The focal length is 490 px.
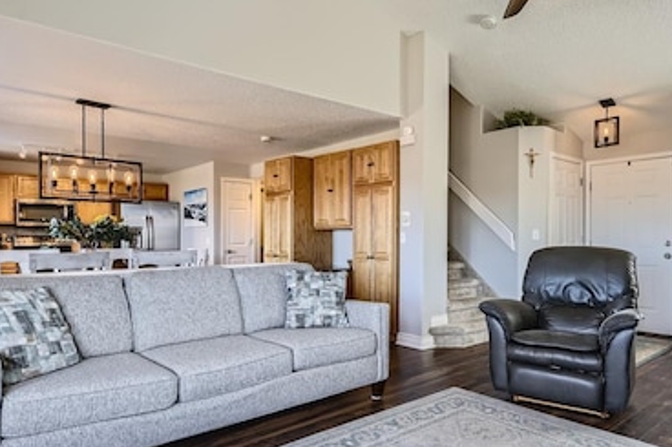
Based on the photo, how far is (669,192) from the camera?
548 centimetres

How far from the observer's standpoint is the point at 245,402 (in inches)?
111

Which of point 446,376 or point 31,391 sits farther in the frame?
point 446,376

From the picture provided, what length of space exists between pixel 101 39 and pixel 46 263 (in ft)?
7.88

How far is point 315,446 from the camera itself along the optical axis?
2637 millimetres

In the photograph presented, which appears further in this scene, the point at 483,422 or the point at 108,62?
the point at 108,62

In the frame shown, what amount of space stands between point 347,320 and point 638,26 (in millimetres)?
3556

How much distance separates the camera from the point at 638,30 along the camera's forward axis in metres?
4.21

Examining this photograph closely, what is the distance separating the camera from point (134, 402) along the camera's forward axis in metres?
2.44

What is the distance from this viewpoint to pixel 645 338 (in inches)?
209

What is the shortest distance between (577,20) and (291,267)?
334 cm

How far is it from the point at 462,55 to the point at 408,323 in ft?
9.71

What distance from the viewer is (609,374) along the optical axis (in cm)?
285

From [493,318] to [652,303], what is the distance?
3.49 metres

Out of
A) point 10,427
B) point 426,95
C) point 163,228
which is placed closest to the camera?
point 10,427

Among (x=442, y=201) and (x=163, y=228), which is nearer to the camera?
(x=442, y=201)

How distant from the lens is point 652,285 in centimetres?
556

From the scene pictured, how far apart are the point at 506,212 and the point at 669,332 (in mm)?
2310

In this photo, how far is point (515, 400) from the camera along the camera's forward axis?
333 centimetres

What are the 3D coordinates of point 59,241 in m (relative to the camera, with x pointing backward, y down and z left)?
(-6.83, 0.26, 3.60)

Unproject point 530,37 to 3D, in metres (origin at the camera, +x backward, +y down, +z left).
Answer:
(-4.77, -1.81, -1.91)

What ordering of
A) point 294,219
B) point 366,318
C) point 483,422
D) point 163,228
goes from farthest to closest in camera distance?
1. point 163,228
2. point 294,219
3. point 366,318
4. point 483,422

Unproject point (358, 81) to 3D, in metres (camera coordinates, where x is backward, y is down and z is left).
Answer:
(-4.69, -1.33, -0.24)
